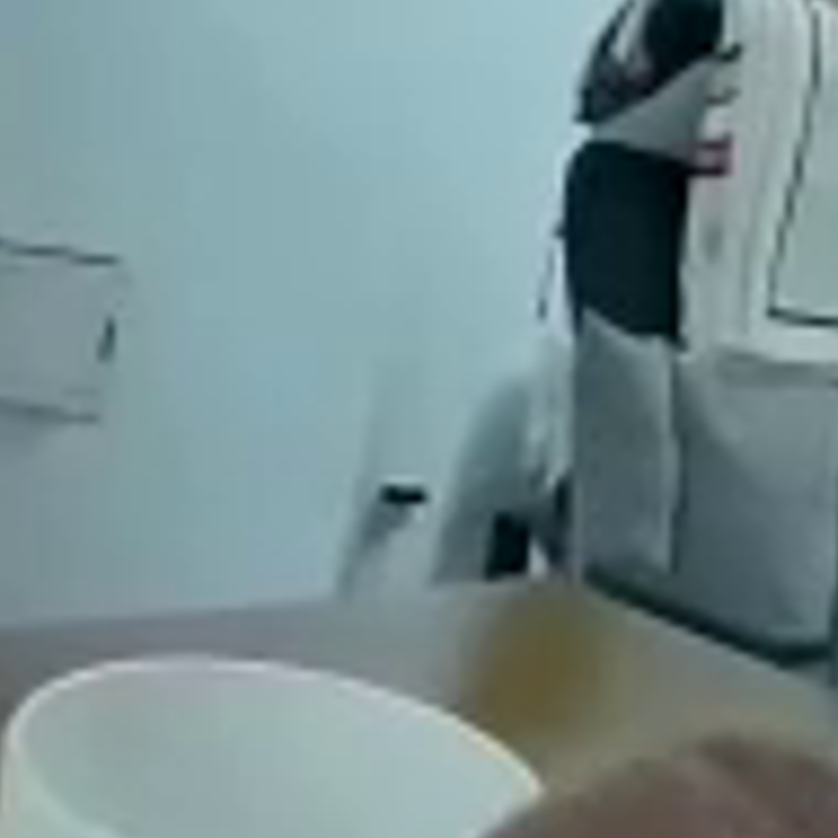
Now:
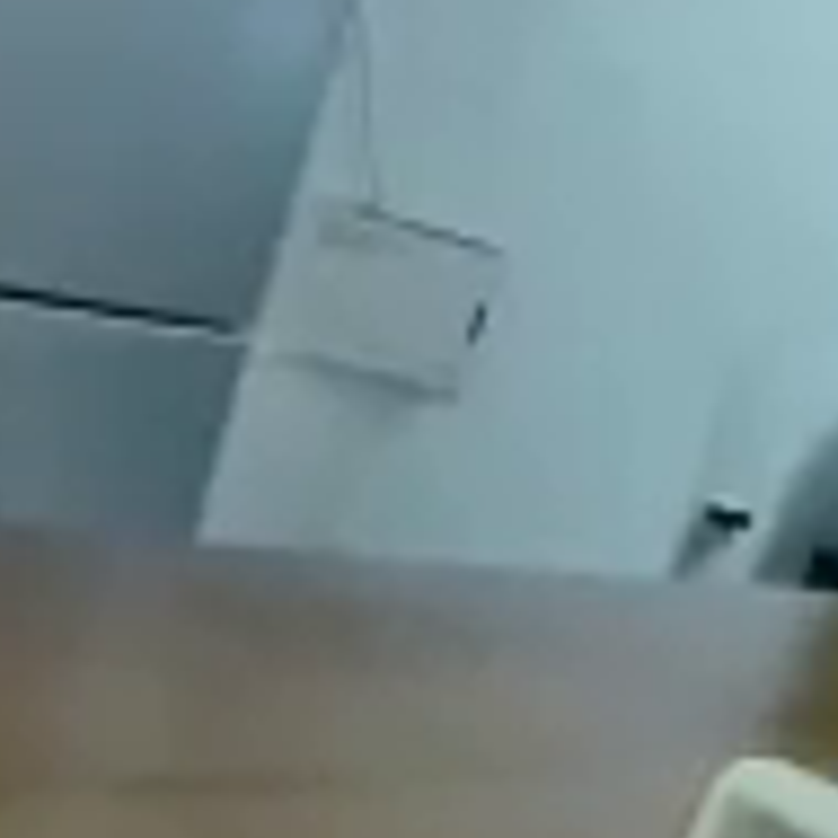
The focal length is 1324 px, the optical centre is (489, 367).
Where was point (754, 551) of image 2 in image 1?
[433, 526]
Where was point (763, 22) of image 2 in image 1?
[370, 2]
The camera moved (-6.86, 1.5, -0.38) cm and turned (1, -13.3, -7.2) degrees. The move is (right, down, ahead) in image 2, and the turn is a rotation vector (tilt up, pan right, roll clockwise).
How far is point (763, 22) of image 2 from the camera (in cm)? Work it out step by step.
Match in image 1: (370, 2)
Lens distortion: too large to triangulate
Depth by eye ≈ 191.1 cm
